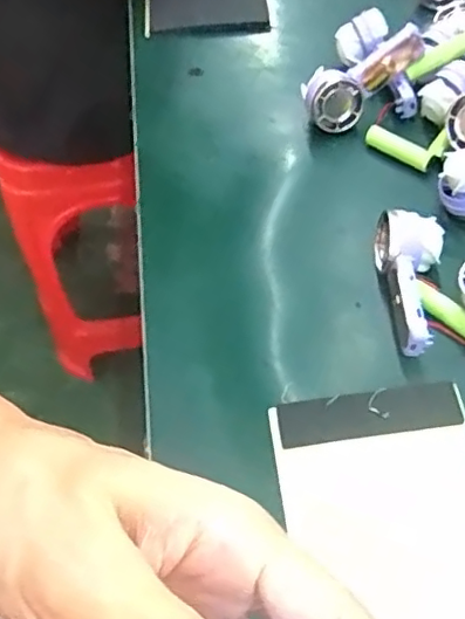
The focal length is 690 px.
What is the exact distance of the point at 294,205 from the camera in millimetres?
487

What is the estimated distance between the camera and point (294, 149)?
1.679 ft

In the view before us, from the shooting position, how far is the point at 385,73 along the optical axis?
50.9cm

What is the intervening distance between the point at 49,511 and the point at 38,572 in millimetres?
17

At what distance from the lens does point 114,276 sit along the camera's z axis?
1.452m

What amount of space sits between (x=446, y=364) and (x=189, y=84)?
317mm

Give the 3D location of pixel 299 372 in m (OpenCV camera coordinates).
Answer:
(0.040, 0.038, 0.404)

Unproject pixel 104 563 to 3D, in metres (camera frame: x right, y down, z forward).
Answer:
(-0.033, 0.068, 0.185)

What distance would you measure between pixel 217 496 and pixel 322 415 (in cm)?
17.4

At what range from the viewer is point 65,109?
84.5 centimetres

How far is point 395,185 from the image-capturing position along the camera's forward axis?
0.485 metres

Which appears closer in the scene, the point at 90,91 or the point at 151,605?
the point at 151,605

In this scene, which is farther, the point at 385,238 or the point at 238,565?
the point at 385,238

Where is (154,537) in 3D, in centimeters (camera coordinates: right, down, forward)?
(-2.2, 6.7, 20.2)

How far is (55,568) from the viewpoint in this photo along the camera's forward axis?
0.181m

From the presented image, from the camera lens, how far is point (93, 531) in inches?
7.49

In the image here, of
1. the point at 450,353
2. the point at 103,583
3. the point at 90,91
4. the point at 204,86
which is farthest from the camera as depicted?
the point at 90,91

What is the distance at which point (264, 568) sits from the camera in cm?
20.0

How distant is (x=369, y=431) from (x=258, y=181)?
212 millimetres

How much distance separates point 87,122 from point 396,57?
44.4 centimetres

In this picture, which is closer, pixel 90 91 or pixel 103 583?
pixel 103 583

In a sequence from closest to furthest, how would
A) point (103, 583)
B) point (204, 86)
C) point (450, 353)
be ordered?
point (103, 583)
point (450, 353)
point (204, 86)
